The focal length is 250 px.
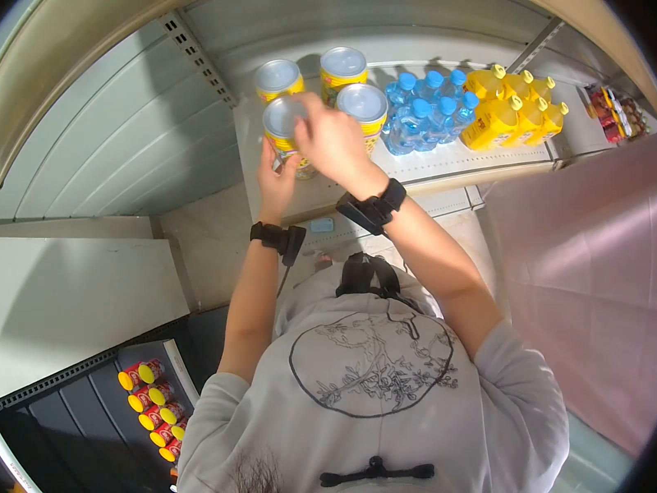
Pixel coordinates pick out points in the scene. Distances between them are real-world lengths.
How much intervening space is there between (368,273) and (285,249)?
0.468ft

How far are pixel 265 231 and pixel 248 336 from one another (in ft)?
0.515

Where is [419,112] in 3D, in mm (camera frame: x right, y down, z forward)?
(159, -228, 369)

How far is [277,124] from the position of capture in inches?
13.21

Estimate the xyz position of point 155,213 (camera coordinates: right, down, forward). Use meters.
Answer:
(-0.945, -0.188, 1.145)

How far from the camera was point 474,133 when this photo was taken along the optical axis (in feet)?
1.537

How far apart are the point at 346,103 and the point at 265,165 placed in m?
0.162

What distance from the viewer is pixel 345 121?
0.256m

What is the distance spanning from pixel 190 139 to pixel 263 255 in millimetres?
576

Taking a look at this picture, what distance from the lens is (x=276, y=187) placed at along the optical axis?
0.389m

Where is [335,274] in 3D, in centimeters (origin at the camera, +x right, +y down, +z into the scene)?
(1.2, 4.6, 41.8)

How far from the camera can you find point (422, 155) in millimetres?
523

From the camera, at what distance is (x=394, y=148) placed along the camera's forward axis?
0.513m

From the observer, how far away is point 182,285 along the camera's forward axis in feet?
4.217

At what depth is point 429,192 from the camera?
579mm

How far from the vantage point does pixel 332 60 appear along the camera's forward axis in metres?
0.337
